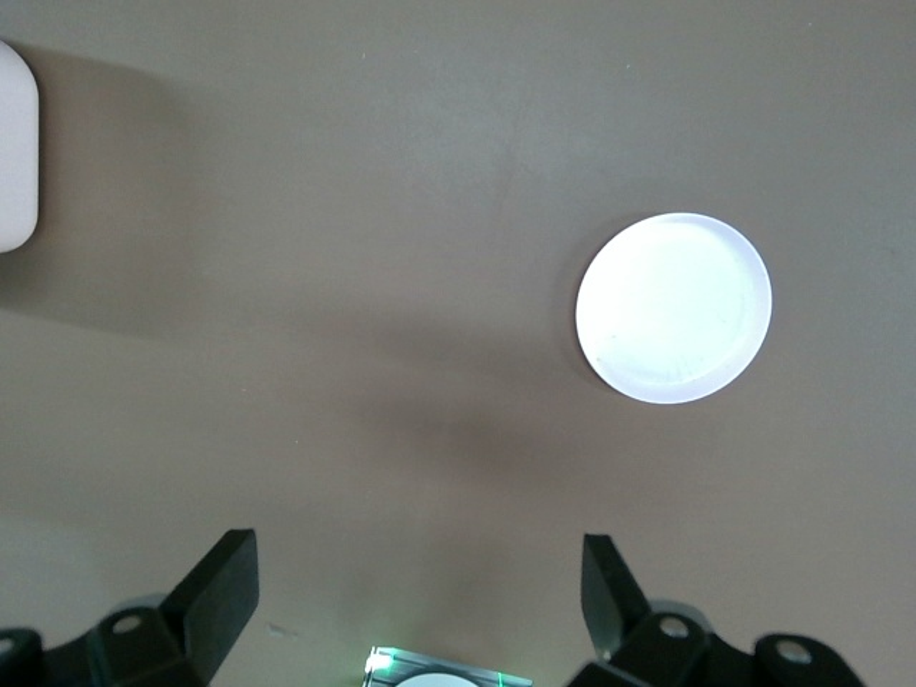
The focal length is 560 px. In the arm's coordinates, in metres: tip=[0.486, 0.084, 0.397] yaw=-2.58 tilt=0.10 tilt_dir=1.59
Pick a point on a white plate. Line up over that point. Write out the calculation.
White plate: at (676, 296)
Going straight down, the gripper lands at: (466, 325)
Gap right in the picture ≈ 0.205 m
Gap up in the picture ≈ 0.027 m
Picture right, in the arm's axes = (cos(yaw), sin(yaw)) = (cos(-2.58), sin(-2.58)) = (-0.846, -0.533)
Picture up, in the arm's axes = (-sin(yaw), cos(yaw)) = (0.533, -0.846)
Move = gap right × picture right + gap up × picture up = 0.205 × (-0.846, -0.533) + 0.027 × (0.533, -0.846) = (-0.159, -0.132) m
Goal = tip + move = (0.486, 0.084) + (-0.159, -0.132) = (0.327, -0.048) m
Distance to move = √((-0.159)² + (-0.132)²) = 0.207 m
Already lined up (within 0.02 m)? 0.207 ≥ 0.02, so no
